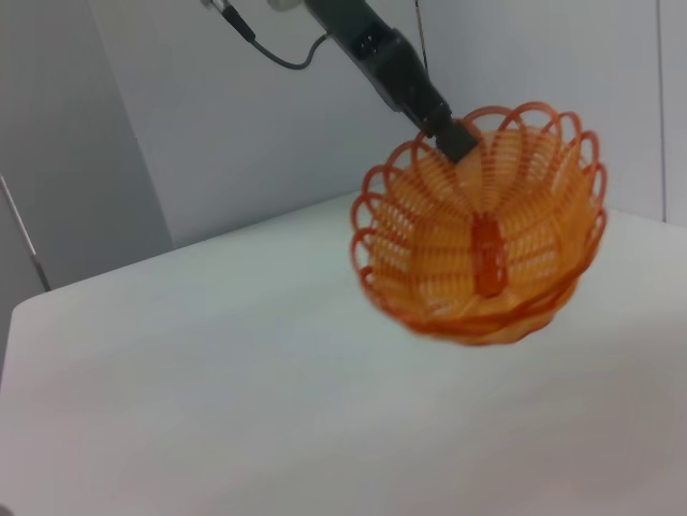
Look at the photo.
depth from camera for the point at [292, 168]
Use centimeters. Roughly 87.5 centimeters
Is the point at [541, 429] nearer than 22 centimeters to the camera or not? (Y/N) N
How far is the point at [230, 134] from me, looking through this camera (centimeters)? Roughly 83.6 centimeters
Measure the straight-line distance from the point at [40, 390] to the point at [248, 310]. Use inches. Roughly 7.4 inches
